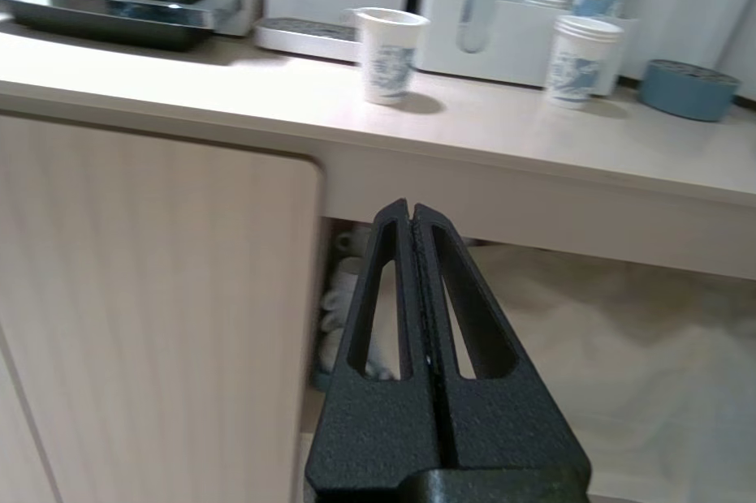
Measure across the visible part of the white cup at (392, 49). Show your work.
Real size ~ 10.3 cm
Edges: (392, 10), (392, 103)
Size in the image = 103 - 10 = 93 px
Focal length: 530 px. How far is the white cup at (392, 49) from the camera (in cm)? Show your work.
Depth = focal length * real size / size in the image = 530 * 10.3 / 93 = 58.7 cm
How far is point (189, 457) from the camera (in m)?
0.818
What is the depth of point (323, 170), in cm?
54.4
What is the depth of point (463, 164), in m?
0.528
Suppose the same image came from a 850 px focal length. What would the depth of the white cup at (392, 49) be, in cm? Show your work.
Depth = focal length * real size / size in the image = 850 * 10.3 / 93 = 94.1 cm
